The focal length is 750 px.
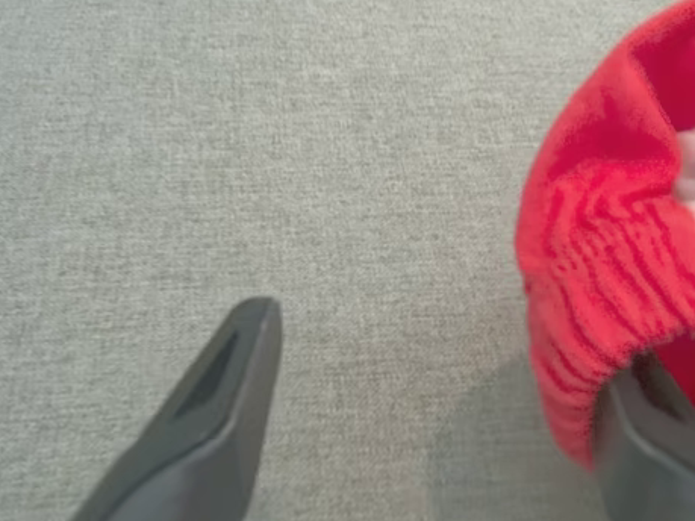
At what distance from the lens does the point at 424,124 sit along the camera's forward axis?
20.2cm

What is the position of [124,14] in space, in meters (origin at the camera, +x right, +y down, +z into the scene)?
(-0.065, -0.073, 0.226)

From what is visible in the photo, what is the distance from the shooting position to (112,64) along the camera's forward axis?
0.21 metres

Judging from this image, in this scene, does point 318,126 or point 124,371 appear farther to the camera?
point 318,126

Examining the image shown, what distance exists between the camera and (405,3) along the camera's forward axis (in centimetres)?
23.8

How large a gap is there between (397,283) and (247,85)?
0.253 ft

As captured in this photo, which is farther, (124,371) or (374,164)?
(374,164)

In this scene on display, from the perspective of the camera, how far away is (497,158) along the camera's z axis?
0.20 meters

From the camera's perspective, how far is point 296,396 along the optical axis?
0.15m

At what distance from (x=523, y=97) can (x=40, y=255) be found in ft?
0.44

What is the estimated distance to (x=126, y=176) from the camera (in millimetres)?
185

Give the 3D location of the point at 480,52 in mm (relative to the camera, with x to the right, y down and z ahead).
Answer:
(41, -63, 224)

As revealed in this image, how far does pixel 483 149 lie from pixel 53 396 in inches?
4.75

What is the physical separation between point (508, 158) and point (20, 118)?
0.416ft

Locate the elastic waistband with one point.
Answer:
[607,277]

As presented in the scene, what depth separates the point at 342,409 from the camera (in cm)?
15.0

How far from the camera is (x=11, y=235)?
0.566 feet
